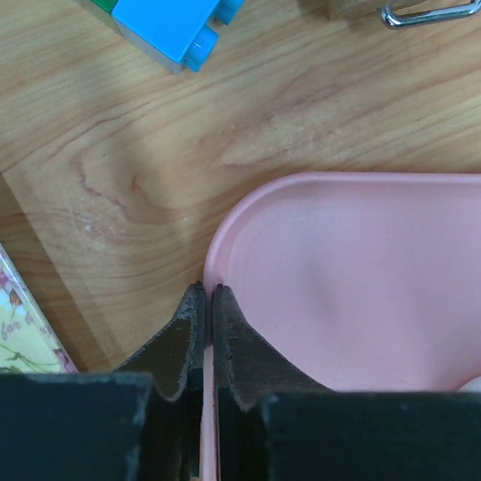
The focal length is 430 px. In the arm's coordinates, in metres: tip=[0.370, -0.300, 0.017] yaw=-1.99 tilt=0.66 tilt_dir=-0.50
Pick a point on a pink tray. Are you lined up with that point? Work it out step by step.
Pink tray: at (420, 281)
Spot straight below the gripper: (210, 293)
Gap right in the picture: about 0.076 m
Gap up in the picture: about 0.004 m
Picture right, in the arm's axes = (cos(yaw), sin(yaw)) = (cos(-1.99), sin(-1.99)) = (-0.407, -0.913)
Picture up, in the arm's axes = (-sin(yaw), cos(yaw)) = (0.913, -0.407)
Move = gap right * picture right + gap up * picture up = 0.076 * (-0.407, -0.913) + 0.004 * (0.913, -0.407) = (-0.027, -0.071) m
Goal = tip + move = (0.370, -0.300) + (-0.027, -0.071) = (0.343, -0.371) m
Length of the move = sqrt((-0.027)^2 + (-0.071)^2) = 0.076 m
Lined up (within 0.02 m)? 0.076 >= 0.02, so no
